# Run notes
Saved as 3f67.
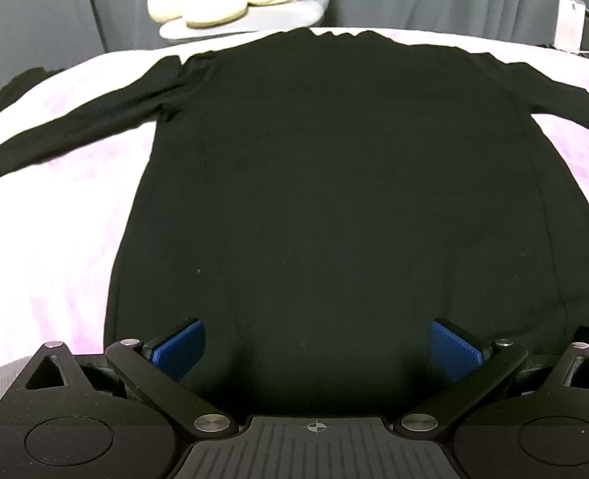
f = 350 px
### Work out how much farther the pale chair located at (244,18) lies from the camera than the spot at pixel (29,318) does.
21.8 in

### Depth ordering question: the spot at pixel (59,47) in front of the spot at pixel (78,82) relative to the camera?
No

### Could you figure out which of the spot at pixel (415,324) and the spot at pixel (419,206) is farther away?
The spot at pixel (419,206)

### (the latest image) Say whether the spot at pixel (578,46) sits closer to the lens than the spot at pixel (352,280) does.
No

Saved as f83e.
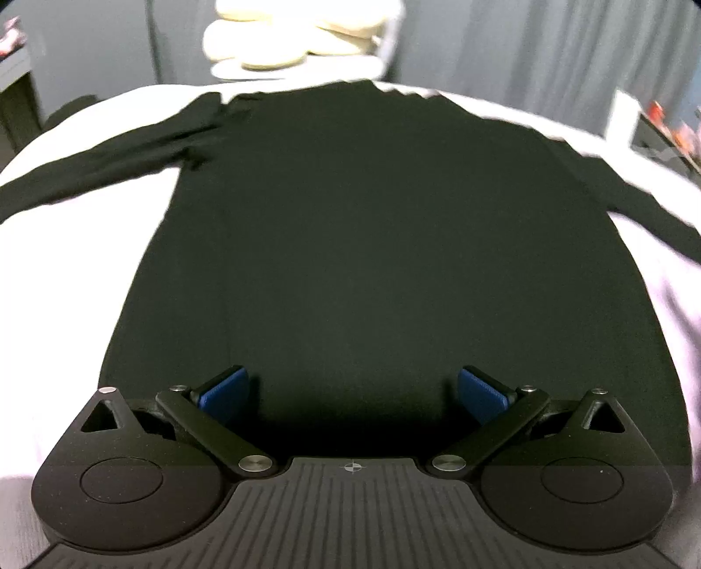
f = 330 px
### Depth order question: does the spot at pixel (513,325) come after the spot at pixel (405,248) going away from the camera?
No

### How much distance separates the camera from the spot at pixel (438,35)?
33.3 in

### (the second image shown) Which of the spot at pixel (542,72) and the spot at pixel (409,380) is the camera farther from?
The spot at pixel (542,72)

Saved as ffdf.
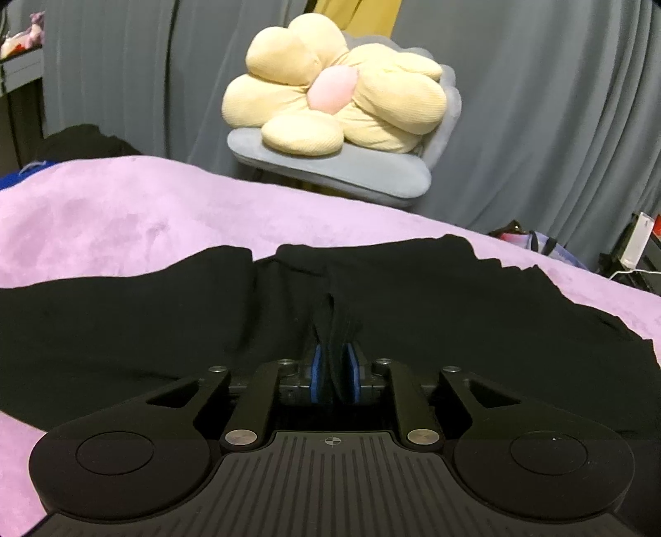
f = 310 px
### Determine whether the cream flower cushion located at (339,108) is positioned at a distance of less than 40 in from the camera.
Yes

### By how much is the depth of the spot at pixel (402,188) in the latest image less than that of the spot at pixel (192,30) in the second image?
8.5 in

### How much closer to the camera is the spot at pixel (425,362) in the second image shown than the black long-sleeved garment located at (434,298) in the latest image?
3.4 in

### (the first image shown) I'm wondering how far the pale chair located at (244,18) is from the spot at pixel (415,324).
35.6 in

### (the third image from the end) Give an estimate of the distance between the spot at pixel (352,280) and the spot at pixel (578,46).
51.3 in

